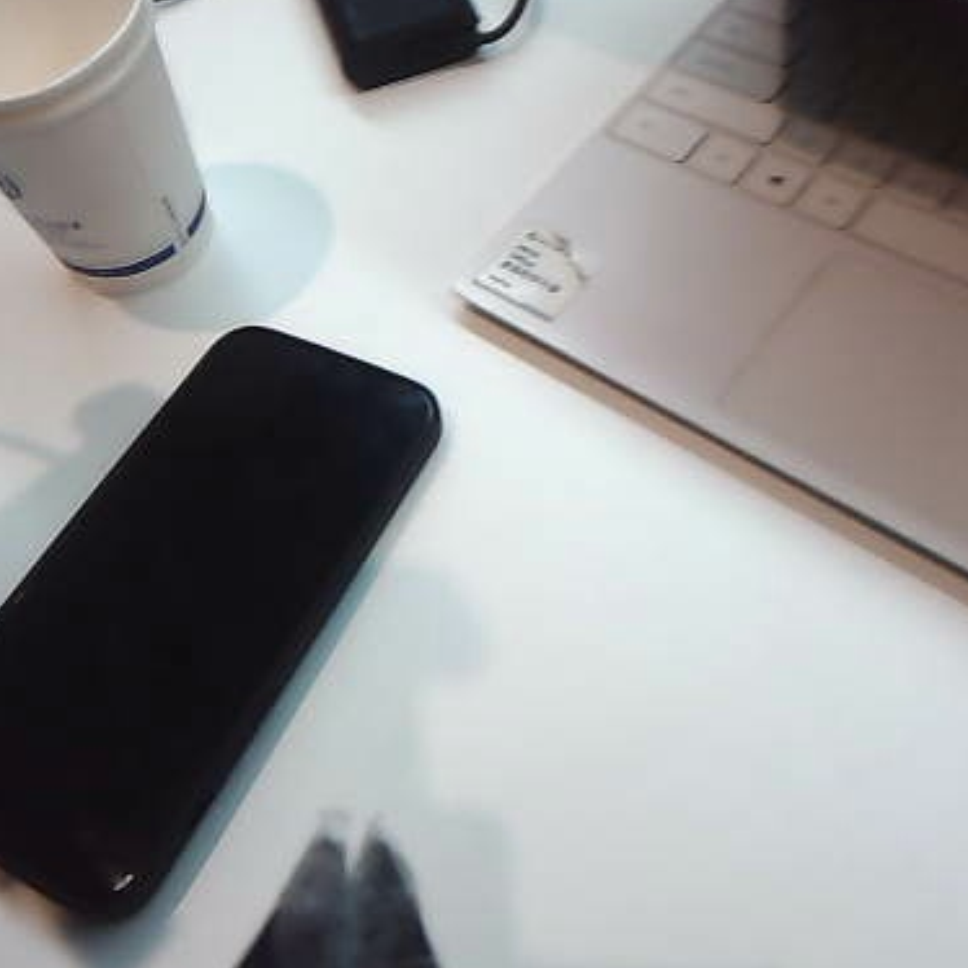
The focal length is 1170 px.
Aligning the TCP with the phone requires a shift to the left.
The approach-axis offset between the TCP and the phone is 0.171 m.
